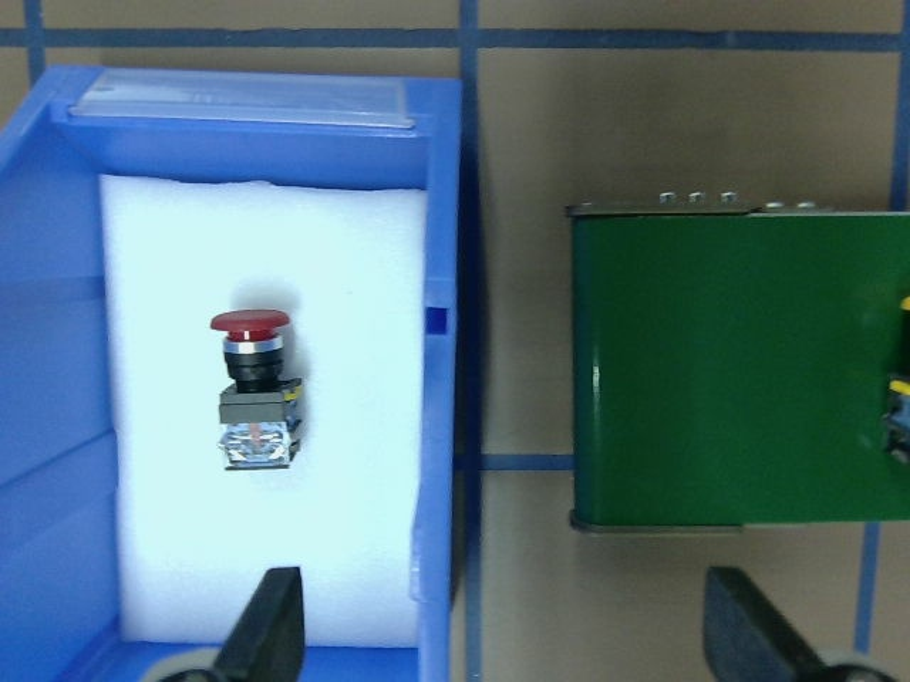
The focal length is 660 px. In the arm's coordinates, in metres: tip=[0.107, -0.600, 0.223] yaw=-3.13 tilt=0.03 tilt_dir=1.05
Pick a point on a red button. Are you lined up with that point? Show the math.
Red button: pixel (245, 326)
Going straight down, the gripper lands at: (486, 392)
Error right in the image ≈ -0.122 m
Error up in the image ≈ 0.044 m
Image right, in the arm's axes = (cos(yaw), sin(yaw)) = (cos(-3.13), sin(-3.13)) = (-1.000, -0.012)
Image up, in the arm's axes = (-sin(yaw), cos(yaw)) = (0.012, -1.000)
Move = error right × image right + error up × image up = -0.122 × (-1.000, -0.012) + 0.044 × (0.012, -1.000) = (0.123, -0.043) m
Goal = tip + move = (0.107, -0.600) + (0.123, -0.043) = (0.230, -0.643) m
Length of the move = √(0.123² + (-0.043)²) = 0.130 m
Lined up (within 0.02 m)? 0.130 ≥ 0.02, so no
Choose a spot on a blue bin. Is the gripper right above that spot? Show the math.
Blue bin: pixel (59, 472)
Going straight down, the gripper lands at: (486, 392)
Error right in the image ≈ -0.209 m
Error up in the image ≈ -0.024 m
Image right, in the arm's axes = (cos(yaw), sin(yaw)) = (cos(-3.13), sin(-3.13)) = (-1.000, -0.012)
Image up, in the arm's axes = (-sin(yaw), cos(yaw)) = (0.012, -1.000)
Move = error right × image right + error up × image up = -0.209 × (-1.000, -0.012) + (-0.024) × (0.012, -1.000) = (0.209, 0.027) m
Goal = tip + move = (0.107, -0.600) + (0.209, 0.027) = (0.316, -0.573) m
Length of the move = √(0.209² + 0.027²) = 0.211 m
Lined up (within 0.02 m)? 0.211 ≥ 0.02, so no
